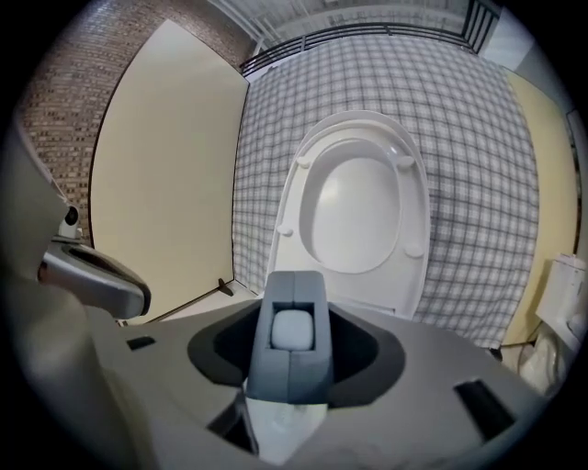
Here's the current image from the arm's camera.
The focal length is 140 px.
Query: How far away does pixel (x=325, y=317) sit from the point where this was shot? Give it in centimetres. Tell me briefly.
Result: Pixel (x=325, y=317) has a depth from the camera of 7.3 cm.
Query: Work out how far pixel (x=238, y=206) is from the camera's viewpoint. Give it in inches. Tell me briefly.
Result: Measured from the camera, pixel (x=238, y=206) is 38.0 in away.
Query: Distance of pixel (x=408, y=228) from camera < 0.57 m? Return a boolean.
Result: True
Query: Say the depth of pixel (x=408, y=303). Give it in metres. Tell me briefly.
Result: In this image, the depth of pixel (x=408, y=303) is roughly 0.229 m.
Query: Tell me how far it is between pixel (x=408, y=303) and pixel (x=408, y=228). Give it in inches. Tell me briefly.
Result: Measured point to point, pixel (x=408, y=303) and pixel (x=408, y=228) are 6.3 in apart.
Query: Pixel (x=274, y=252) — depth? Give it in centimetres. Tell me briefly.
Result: Looking through the camera, pixel (x=274, y=252) is about 38.6 cm away.
